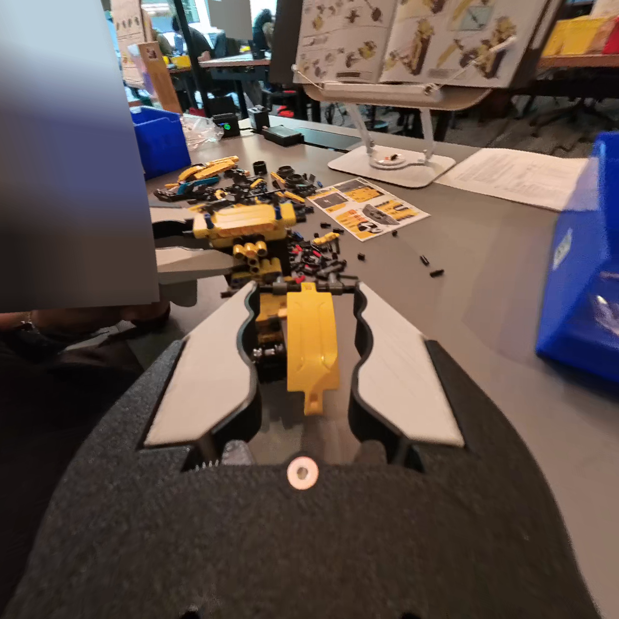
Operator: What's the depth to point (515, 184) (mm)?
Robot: Point (515, 184) sits about 445 millimetres away.
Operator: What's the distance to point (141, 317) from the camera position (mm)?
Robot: It's roughly 241 millimetres from the lens.
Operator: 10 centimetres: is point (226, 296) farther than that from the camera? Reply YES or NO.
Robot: YES.
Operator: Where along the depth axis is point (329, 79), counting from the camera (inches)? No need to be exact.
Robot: It's 17 inches away.
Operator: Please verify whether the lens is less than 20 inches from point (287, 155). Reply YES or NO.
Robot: NO.
